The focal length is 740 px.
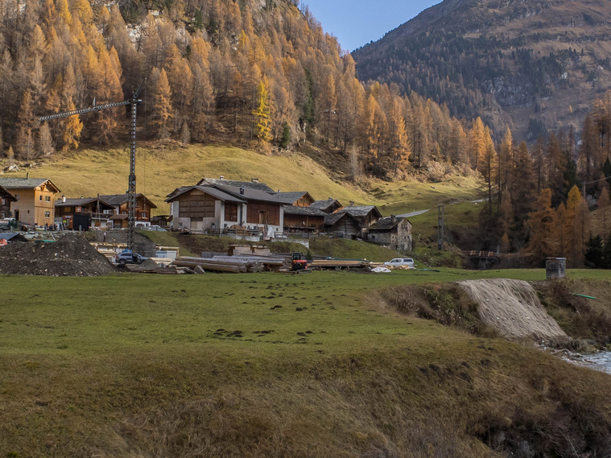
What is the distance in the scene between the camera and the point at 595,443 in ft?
93.3

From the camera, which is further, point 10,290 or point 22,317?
point 10,290

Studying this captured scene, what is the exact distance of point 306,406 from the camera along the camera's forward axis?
25257 millimetres

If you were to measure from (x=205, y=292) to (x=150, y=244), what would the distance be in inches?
1310

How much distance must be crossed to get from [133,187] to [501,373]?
44662 mm

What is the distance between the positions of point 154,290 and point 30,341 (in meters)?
18.4

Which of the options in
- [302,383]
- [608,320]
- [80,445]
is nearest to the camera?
[80,445]

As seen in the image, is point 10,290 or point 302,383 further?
point 10,290

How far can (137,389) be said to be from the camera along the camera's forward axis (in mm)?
24099

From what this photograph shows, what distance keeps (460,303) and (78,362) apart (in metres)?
32.2

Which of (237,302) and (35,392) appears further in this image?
(237,302)

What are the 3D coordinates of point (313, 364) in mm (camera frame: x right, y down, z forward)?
(331, 4907, 27869)

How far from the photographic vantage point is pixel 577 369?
33.1 meters

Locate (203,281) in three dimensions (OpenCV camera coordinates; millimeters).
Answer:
(-7395, 3709, 55023)

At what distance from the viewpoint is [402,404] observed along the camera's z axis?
27515mm

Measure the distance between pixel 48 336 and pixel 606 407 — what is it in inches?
884

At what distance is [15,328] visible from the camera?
32905 millimetres

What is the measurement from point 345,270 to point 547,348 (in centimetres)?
2136

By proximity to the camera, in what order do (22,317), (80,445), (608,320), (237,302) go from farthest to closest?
(608,320), (237,302), (22,317), (80,445)

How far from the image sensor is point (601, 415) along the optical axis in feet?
96.1

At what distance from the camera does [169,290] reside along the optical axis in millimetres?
48355

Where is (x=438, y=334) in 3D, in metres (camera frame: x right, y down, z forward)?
(6.45, 5.03, 36.17)

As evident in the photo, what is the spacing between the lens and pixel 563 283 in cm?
6202
